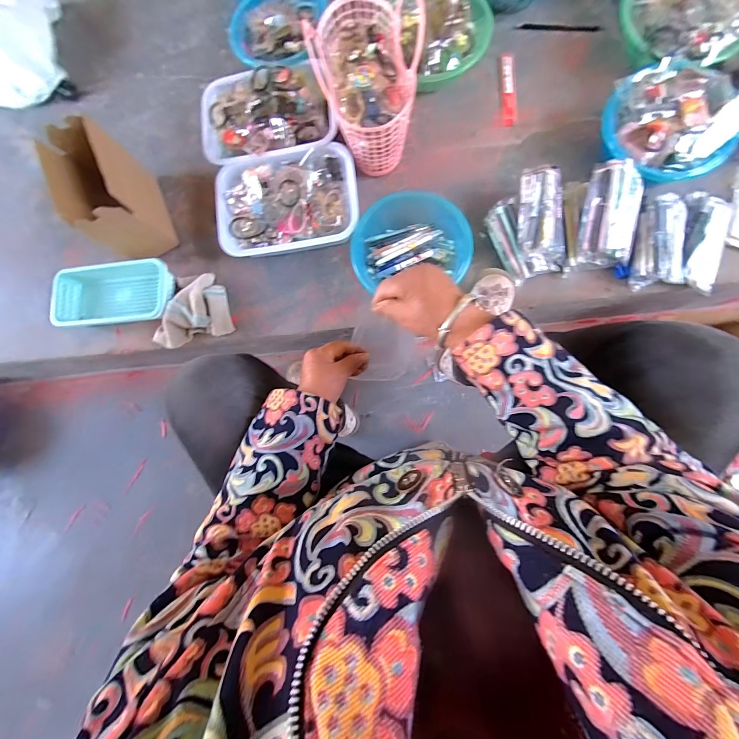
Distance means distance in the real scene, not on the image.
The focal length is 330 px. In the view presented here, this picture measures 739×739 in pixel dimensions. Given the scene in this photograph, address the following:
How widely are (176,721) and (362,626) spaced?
114mm

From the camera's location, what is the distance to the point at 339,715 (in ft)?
0.408

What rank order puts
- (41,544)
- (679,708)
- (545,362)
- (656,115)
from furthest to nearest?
(41,544), (656,115), (545,362), (679,708)

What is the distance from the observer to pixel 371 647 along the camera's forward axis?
0.445 feet

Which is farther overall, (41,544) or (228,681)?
(41,544)

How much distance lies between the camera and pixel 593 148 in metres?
0.682

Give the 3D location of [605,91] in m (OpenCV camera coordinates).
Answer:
(0.480, -0.567, 0.673)

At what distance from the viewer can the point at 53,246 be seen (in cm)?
86.1

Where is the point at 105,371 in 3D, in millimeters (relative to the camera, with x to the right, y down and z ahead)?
(-775, 7, 971)

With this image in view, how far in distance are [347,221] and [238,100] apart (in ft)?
1.173

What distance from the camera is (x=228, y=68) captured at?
2.711 ft

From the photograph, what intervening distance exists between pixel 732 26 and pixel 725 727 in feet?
3.530

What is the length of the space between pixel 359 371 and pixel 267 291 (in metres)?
0.354

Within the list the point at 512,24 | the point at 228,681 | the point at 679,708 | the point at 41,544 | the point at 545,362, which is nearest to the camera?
the point at 679,708

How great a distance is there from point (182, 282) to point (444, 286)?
663 millimetres

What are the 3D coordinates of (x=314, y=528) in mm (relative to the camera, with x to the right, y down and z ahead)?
(-41, 118, 246)

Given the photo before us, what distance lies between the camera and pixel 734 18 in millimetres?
616

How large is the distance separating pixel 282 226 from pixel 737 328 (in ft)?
3.179

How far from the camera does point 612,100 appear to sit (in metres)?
0.609

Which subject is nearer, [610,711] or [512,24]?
[610,711]

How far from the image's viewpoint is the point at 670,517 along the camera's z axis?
20.9 centimetres

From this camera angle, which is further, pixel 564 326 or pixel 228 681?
pixel 564 326

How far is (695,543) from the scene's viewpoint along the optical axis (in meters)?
0.194
